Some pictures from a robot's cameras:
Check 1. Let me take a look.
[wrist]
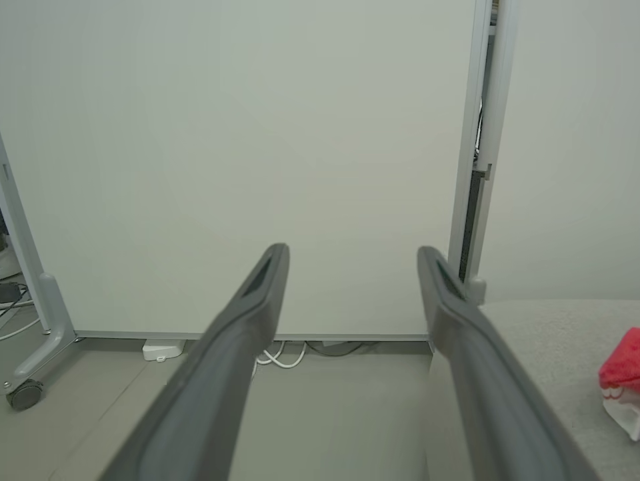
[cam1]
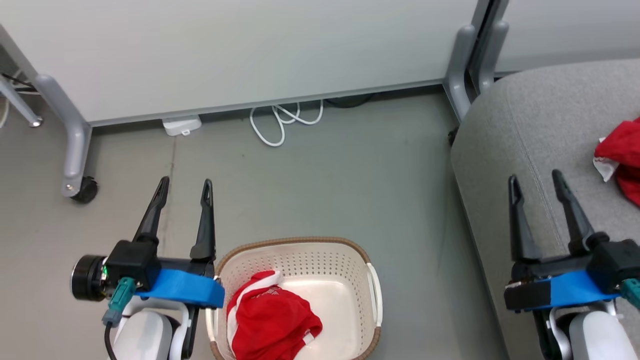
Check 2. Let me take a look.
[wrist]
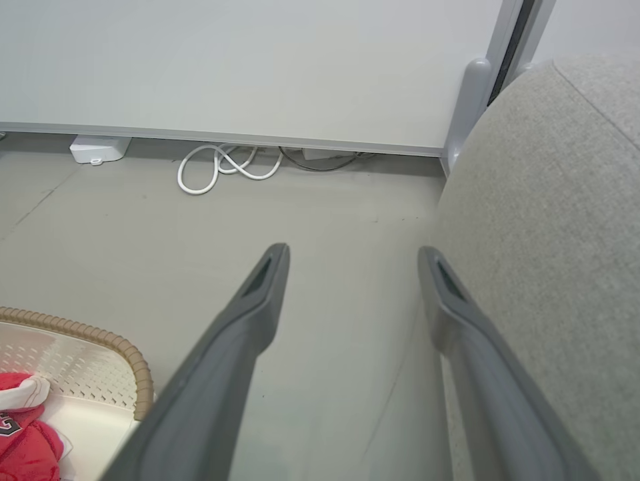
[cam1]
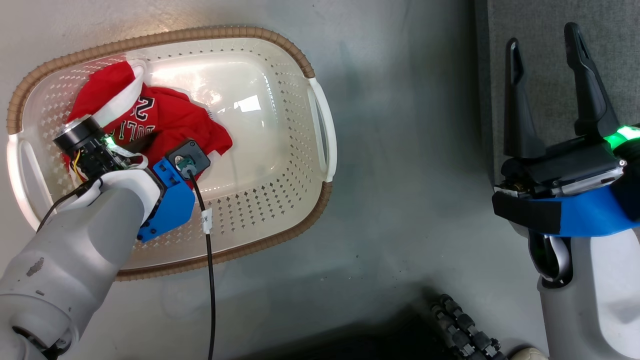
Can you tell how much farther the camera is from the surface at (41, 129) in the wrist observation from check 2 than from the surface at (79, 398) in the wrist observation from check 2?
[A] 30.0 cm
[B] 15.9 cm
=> A
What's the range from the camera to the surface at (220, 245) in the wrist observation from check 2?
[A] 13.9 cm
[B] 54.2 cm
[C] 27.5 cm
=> B
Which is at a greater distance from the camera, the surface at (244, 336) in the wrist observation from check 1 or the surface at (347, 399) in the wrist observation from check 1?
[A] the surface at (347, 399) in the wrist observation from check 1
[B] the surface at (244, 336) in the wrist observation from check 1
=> A
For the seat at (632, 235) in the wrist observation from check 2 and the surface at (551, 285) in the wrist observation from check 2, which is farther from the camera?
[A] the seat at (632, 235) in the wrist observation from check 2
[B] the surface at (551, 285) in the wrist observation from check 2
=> B
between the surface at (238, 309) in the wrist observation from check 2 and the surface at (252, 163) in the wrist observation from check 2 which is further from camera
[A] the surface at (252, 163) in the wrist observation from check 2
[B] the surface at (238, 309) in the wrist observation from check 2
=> A
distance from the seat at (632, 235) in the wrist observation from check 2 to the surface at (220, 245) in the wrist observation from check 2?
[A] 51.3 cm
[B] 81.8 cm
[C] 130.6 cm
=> A
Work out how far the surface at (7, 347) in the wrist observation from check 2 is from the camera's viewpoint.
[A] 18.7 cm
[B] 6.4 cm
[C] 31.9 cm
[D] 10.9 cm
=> C
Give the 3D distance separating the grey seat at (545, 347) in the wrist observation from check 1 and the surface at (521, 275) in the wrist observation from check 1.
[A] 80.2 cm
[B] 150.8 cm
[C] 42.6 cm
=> C
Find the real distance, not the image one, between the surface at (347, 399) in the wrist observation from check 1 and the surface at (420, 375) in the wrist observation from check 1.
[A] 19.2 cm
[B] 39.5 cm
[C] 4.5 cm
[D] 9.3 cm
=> A
